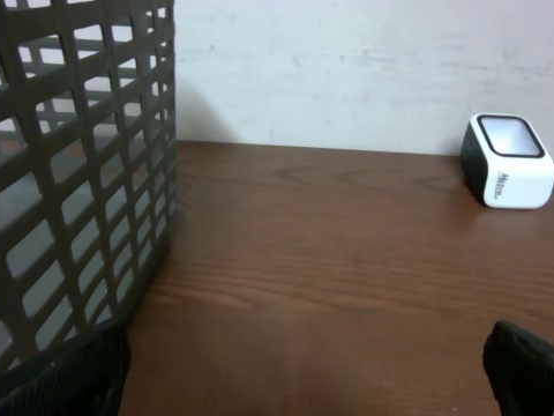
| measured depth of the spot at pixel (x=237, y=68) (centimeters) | 56.7 |
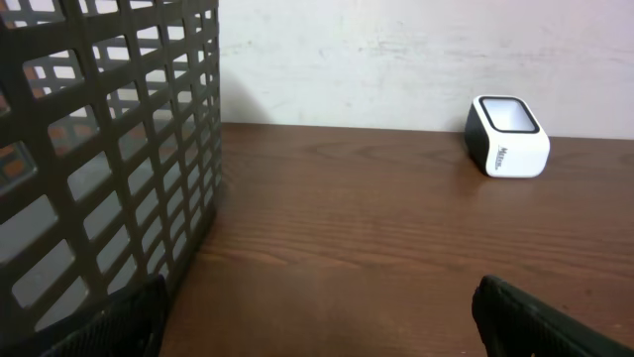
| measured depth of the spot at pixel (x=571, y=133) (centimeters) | 60.6 |
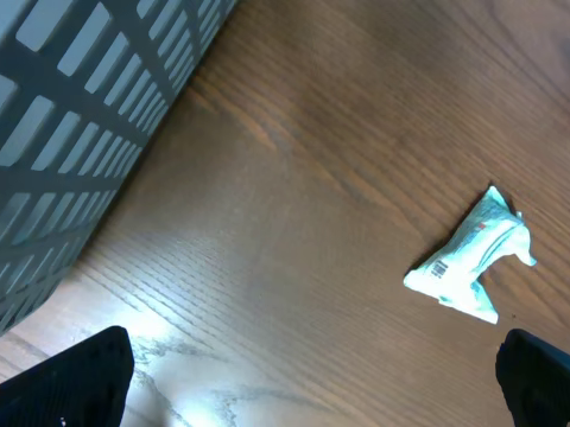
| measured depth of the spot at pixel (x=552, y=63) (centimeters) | 37.4 |
